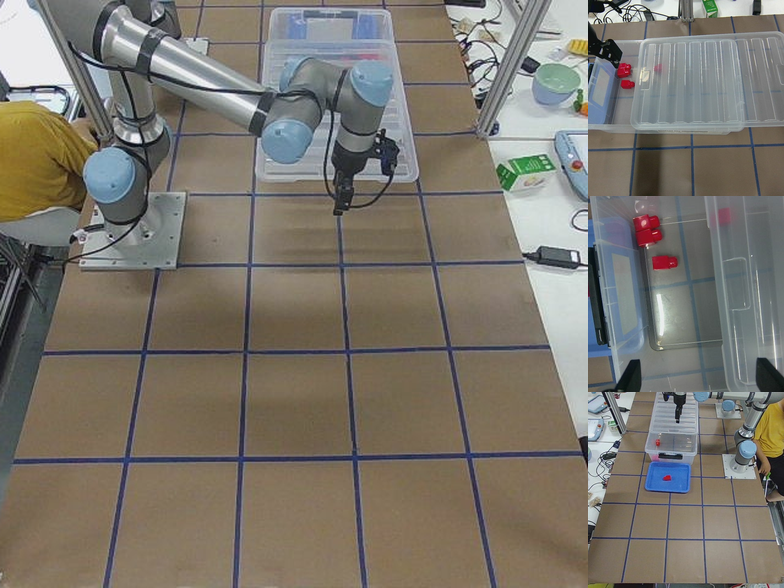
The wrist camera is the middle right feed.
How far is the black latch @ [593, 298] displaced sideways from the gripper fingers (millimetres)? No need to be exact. 170 millimeters left
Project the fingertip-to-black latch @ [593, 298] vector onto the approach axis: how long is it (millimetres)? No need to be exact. 177 millimeters
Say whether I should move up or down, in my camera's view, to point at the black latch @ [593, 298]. Up
